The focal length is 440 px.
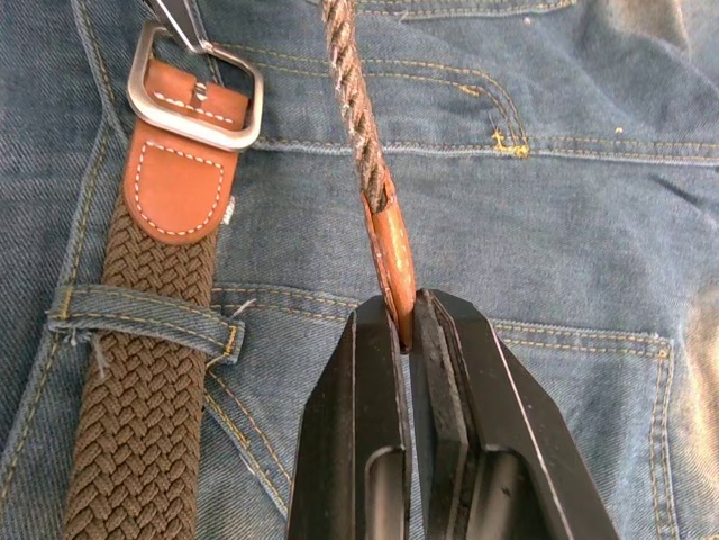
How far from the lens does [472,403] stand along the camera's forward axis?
0.205 feet

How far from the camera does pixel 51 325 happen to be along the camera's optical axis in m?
0.11

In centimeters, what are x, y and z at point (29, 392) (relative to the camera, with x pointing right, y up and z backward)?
(-8.0, -3.0, -10.7)

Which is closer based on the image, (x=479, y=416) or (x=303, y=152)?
(x=479, y=416)

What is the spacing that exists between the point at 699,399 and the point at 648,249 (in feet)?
0.25

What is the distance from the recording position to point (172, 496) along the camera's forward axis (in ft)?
0.37

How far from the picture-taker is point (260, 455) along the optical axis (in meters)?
0.14

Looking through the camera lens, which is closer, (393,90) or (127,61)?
(127,61)

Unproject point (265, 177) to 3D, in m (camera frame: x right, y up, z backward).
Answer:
(-0.034, 0.033, -0.161)

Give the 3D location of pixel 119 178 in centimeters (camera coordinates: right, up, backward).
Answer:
(-7.4, 2.8, -13.7)

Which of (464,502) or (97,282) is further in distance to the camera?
(97,282)

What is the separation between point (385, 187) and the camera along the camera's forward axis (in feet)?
0.28

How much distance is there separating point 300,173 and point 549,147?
0.12 m

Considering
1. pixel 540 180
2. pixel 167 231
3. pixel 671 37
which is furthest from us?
pixel 671 37

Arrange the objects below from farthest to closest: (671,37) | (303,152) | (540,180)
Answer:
(671,37) → (540,180) → (303,152)

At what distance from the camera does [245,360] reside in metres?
0.14

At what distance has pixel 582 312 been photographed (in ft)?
0.65

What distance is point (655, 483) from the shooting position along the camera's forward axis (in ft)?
0.62

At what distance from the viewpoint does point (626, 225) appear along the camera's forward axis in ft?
0.69

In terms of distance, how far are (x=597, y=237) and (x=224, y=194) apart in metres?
0.17

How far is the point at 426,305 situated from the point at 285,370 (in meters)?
0.08

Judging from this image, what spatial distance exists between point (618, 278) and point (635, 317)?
20 mm

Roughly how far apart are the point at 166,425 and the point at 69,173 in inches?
3.24
